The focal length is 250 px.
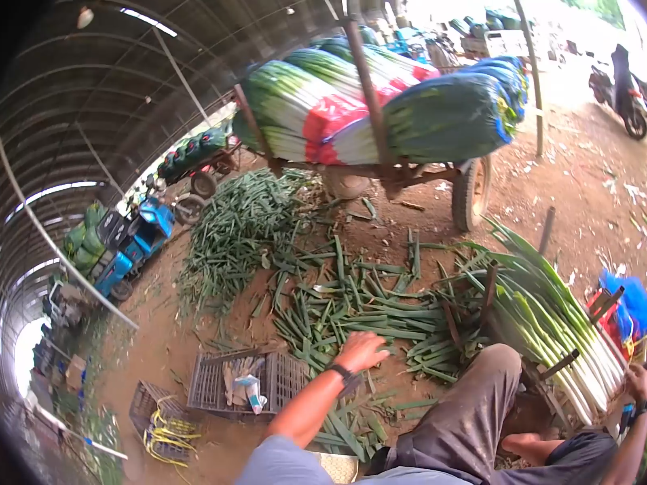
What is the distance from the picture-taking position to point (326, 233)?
164.0 cm

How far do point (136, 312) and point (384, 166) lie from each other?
281.1cm

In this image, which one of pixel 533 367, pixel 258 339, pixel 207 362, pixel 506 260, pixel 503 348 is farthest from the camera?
pixel 258 339

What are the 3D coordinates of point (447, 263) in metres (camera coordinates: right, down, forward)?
(0.596, 0.099, 1.088)

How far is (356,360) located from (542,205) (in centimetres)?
139.2

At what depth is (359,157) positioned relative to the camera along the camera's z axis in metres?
0.826

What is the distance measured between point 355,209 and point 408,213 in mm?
377

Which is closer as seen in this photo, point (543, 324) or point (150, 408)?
point (543, 324)

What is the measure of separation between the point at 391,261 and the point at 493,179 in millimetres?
896

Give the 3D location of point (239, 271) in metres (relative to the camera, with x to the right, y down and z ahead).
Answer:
(-0.614, 0.210, 1.741)

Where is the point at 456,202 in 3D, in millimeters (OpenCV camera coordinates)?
(580, -182, 974)

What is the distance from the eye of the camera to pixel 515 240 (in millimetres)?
796

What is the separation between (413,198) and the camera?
5.030ft

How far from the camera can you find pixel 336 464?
65.8cm

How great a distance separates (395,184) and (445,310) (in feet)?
1.926

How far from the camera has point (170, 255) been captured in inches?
103.66

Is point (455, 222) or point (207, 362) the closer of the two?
point (207, 362)

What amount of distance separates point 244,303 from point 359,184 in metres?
1.124

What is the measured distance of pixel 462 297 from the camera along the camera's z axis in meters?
0.938

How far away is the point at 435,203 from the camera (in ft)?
4.654

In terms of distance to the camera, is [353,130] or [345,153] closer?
[353,130]

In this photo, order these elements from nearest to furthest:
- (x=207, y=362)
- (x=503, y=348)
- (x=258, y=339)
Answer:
1. (x=503, y=348)
2. (x=207, y=362)
3. (x=258, y=339)

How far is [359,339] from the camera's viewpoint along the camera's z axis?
56.8cm
